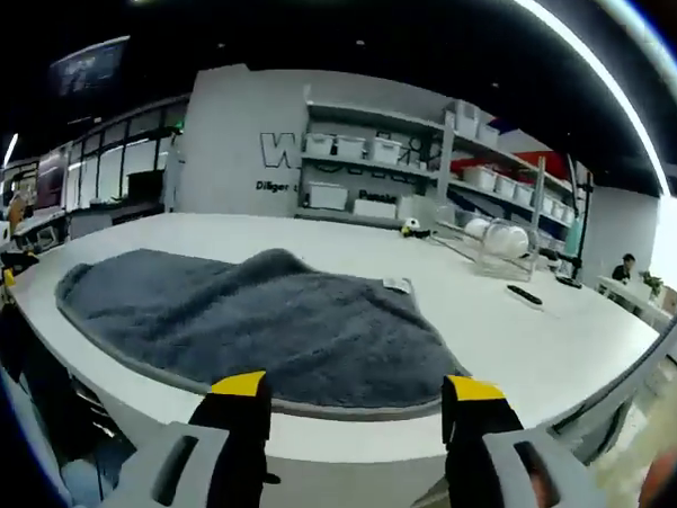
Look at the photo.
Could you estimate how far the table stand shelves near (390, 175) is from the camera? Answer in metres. 2.846 m.
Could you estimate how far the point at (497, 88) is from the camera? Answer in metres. 2.121 m.
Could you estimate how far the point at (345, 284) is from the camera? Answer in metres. 0.410 m.
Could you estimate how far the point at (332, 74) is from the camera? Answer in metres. 2.501 m.
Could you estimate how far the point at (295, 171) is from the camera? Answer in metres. 2.789 m.
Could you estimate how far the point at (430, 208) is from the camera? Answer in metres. 2.120 m.
